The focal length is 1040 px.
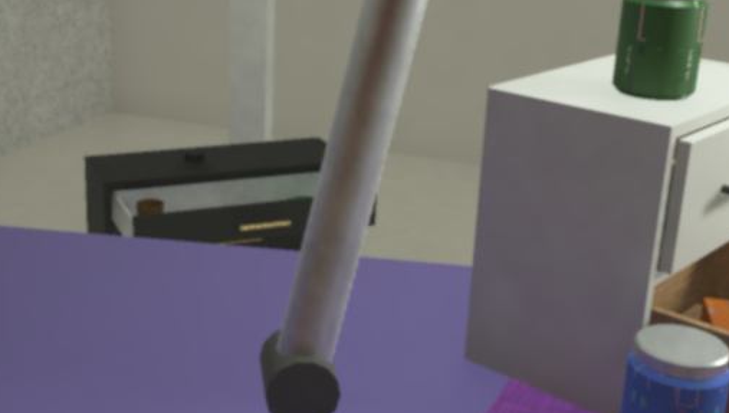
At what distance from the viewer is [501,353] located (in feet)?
3.492

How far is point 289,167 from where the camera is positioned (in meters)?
2.677

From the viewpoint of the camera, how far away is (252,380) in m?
1.028

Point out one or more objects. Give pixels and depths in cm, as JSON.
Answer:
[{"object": "jar", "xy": [660, 36], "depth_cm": 95.9}]

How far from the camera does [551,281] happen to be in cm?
100.6

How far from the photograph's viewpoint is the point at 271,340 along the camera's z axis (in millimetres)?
768

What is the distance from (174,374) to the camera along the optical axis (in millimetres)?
1029

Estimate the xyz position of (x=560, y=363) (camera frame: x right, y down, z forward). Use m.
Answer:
(0.187, 0.150, 1.021)

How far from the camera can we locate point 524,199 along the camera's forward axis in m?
1.004

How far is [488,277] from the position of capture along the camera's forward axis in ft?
3.455

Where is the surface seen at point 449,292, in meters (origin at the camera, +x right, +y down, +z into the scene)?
(0.100, 0.103, 1.255)
